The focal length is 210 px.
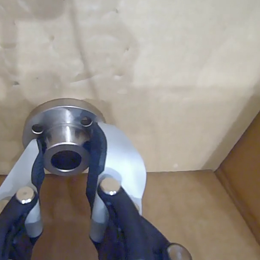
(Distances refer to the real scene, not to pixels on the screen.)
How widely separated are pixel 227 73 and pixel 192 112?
29 mm

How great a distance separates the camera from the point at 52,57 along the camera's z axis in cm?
10.0

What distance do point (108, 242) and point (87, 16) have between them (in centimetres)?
9.8

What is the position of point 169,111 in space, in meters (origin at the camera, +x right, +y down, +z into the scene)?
(0.023, -0.011, 0.140)

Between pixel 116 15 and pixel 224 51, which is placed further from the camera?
pixel 224 51

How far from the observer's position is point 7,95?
0.349ft

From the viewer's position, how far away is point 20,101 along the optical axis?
0.364 feet

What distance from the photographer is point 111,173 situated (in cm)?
9.5

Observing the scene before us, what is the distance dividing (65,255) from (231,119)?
14.2 centimetres

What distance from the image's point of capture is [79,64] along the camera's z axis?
0.11 meters

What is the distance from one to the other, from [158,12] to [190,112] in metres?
0.07

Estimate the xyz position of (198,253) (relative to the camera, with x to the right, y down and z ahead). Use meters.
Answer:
(0.043, 0.078, 0.136)

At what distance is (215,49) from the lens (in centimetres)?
11.9

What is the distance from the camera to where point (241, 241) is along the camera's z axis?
149 millimetres

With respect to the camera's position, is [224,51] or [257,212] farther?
[257,212]

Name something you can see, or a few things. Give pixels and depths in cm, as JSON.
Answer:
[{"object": "flanged metal hub", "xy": [63, 113], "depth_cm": 11.5}]

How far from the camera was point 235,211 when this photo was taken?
16.6cm

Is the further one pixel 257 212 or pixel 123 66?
pixel 257 212
